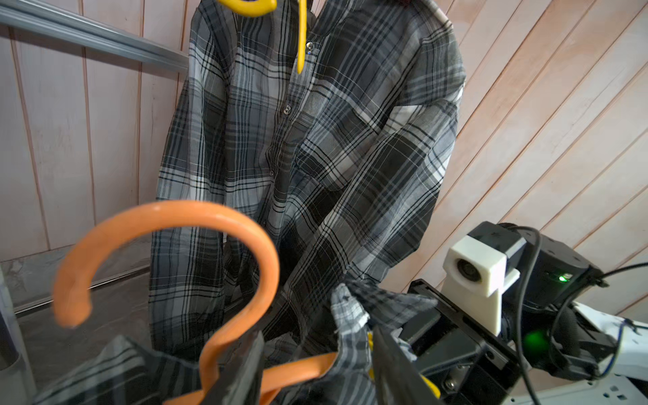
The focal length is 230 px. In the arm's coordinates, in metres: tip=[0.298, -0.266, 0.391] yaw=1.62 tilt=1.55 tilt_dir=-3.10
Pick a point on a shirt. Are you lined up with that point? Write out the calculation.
Shirt: at (320, 149)
Spot straight below the gripper: (300, 365)
Gap right in the picture ≈ 0.001 m
Gap up in the picture ≈ 0.266 m
Picture right, in the arm's axes = (cos(yaw), sin(yaw)) = (cos(1.62), sin(1.62)) = (-0.049, 0.999)
Picture up, in the arm's axes = (-sin(yaw), cos(yaw)) = (-0.999, -0.049)
Move = gap right × picture right + gap up × picture up = 0.001 × (-0.049, 0.999) + 0.266 × (-0.999, -0.049) = (-0.266, -0.012) m
Target = tip + move = (0.298, -0.266) + (-0.266, -0.012) = (0.032, -0.278) m
Distance to move = √((-0.266)² + (-0.012)²) = 0.266 m
Lined up (within 0.02 m)? 0.266 ≥ 0.02, so no
